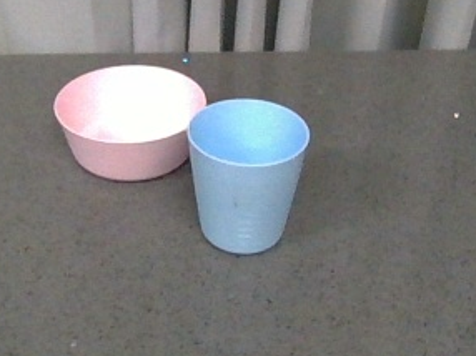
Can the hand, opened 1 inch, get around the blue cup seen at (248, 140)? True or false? false
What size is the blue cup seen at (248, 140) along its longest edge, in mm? 103 millimetres
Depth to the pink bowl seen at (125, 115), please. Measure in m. 0.581 metres
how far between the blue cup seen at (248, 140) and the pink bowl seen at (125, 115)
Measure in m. 0.155 metres
